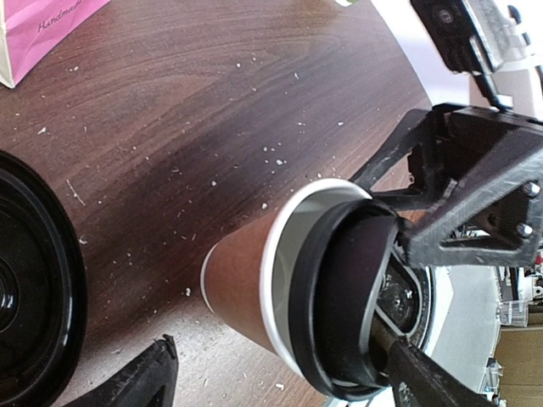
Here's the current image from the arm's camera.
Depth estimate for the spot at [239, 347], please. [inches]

approx. 6.9in

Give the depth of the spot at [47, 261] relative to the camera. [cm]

approx. 7.6cm

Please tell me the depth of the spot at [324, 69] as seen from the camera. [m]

approx. 0.292m

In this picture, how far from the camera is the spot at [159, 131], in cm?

approx. 16.8cm

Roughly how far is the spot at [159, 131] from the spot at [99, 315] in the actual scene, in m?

approx. 0.117m

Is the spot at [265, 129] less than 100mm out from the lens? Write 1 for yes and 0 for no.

0

